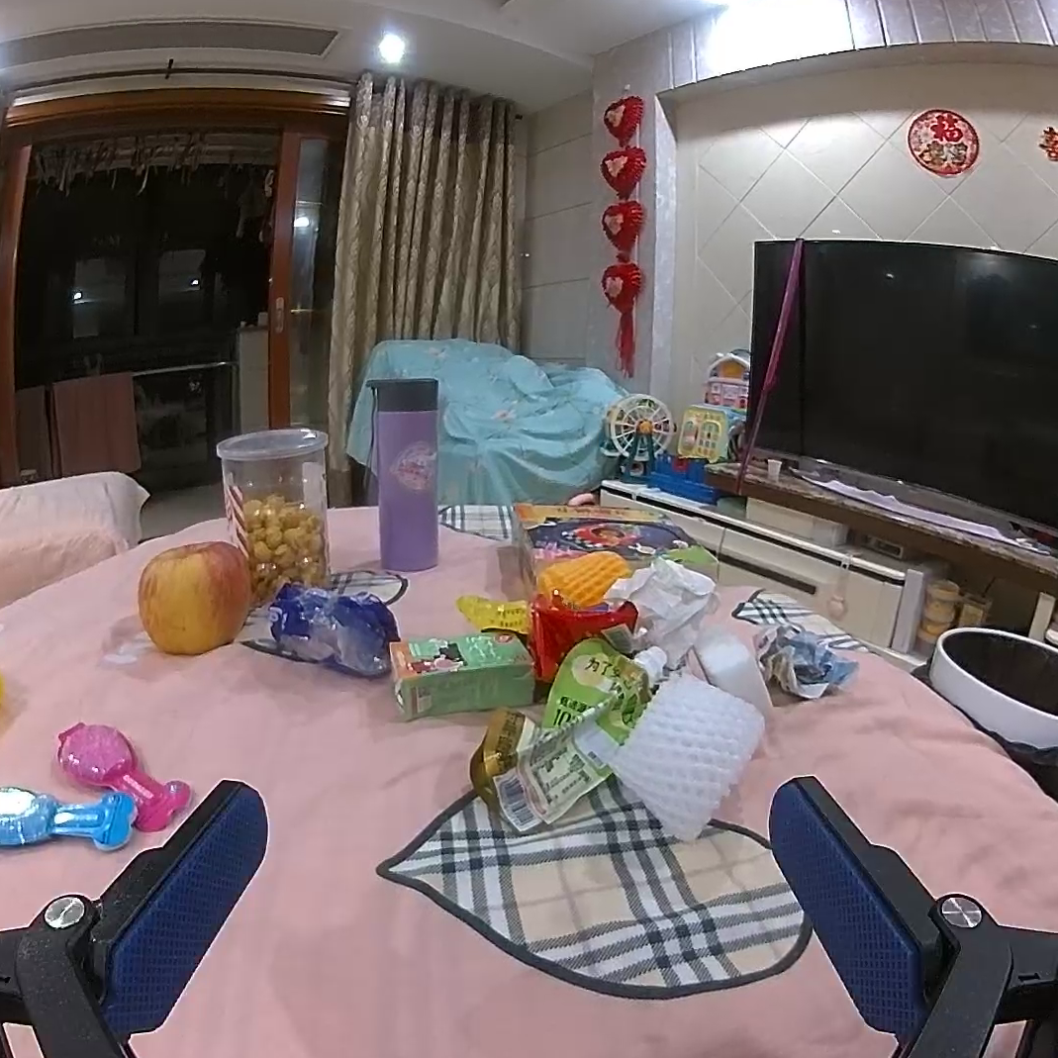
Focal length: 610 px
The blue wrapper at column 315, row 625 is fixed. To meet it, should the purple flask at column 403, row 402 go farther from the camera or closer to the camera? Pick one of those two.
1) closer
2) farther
1
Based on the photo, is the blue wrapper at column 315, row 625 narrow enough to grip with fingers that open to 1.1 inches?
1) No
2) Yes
1
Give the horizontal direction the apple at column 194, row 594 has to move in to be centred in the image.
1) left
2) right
2
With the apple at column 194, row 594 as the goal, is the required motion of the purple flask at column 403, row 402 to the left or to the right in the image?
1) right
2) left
2
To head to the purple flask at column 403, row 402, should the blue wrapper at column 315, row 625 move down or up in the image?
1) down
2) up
2
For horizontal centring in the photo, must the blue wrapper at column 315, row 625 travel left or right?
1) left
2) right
2
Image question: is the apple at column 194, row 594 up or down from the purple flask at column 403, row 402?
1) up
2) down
2
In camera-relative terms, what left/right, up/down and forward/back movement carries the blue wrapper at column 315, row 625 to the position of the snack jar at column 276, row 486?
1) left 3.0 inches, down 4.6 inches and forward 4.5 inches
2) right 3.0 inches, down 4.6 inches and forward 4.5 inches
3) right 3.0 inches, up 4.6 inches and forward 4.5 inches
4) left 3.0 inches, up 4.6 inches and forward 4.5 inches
4
